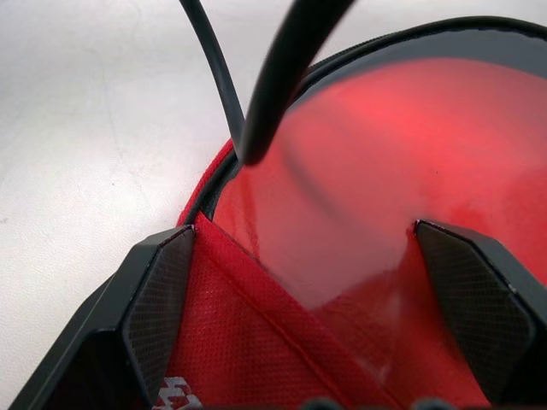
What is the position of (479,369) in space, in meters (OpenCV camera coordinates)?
(0.045, 0.035, 0.072)

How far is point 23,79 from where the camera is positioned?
0.536ft

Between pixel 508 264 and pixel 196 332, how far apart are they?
73mm

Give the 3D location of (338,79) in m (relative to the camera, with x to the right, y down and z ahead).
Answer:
(0.025, -0.046, 0.121)

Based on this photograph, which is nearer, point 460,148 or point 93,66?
point 460,148

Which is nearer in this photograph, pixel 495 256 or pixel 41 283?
pixel 495 256

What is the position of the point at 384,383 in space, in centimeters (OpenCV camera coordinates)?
(2.8, 4.3, 8.1)

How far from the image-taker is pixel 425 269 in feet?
0.319

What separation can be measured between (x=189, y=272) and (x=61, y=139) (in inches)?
3.81

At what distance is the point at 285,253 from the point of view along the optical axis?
94mm

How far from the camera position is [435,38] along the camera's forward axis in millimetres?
133

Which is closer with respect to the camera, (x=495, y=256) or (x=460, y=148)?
(x=495, y=256)

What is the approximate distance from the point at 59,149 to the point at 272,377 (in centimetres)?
12.6

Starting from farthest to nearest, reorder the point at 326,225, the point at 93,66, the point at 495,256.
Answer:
the point at 93,66, the point at 326,225, the point at 495,256

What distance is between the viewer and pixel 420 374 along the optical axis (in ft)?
0.271

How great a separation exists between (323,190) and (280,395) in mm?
57

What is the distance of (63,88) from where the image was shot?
0.159 meters

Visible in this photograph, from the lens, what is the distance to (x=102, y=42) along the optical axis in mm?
173

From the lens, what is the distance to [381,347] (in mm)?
85

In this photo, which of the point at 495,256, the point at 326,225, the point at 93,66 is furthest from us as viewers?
the point at 93,66

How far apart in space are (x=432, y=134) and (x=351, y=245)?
5.3 cm

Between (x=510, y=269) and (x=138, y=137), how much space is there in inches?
5.30

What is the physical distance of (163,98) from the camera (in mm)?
151
